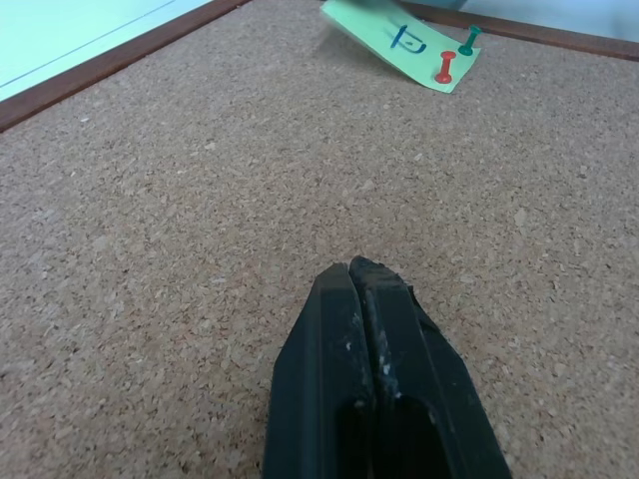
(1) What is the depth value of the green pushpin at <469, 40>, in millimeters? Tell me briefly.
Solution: The green pushpin at <469, 40> lies at roughly 203 mm from the camera.
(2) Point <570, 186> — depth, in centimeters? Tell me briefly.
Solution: The camera is separated from point <570, 186> by 13 cm.
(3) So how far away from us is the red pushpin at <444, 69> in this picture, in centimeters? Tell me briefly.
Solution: Along the camera's viewing axis, the red pushpin at <444, 69> is 19 cm out.
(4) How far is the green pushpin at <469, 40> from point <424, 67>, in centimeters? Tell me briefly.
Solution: A string stretched from the green pushpin at <469, 40> to point <424, 67> would measure 4 cm.
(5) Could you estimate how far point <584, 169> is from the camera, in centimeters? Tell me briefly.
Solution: From where the picture was taken, point <584, 169> is about 14 cm away.
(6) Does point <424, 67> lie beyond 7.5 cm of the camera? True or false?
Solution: True
